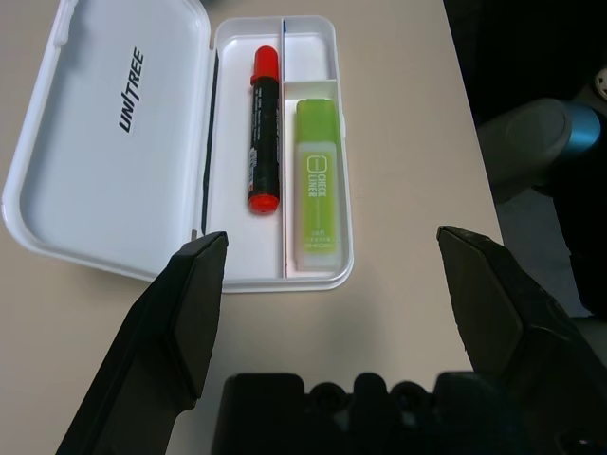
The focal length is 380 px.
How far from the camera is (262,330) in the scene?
0.647 feet

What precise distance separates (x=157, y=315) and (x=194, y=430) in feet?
0.41

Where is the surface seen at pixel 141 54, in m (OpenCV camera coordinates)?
(-0.090, -0.097, 0.206)

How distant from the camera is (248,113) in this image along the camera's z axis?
0.25 metres

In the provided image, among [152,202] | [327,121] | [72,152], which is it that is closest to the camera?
[72,152]

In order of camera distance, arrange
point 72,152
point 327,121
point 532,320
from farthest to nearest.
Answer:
1. point 327,121
2. point 72,152
3. point 532,320

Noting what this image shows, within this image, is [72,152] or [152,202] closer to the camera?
[72,152]

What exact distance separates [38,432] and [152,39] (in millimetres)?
215

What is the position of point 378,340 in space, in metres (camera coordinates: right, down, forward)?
(0.039, 0.058, 0.196)

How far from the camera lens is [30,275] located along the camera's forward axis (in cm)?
20.8

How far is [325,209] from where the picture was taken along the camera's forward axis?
0.702 feet

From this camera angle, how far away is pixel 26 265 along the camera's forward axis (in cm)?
21.1

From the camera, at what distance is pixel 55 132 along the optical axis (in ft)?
0.48

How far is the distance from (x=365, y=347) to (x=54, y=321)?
0.17 m

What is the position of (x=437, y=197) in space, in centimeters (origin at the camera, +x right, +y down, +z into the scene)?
(8.2, -2.0, 23.0)

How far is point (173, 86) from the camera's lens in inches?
8.84

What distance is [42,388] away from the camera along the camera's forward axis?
7.32 inches

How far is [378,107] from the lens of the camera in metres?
0.26

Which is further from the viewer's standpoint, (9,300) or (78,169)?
(9,300)

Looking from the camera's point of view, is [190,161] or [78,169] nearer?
[78,169]

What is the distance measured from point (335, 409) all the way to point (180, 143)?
19.3 cm

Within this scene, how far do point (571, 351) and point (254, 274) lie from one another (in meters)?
0.16

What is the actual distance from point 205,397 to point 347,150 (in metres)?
0.17
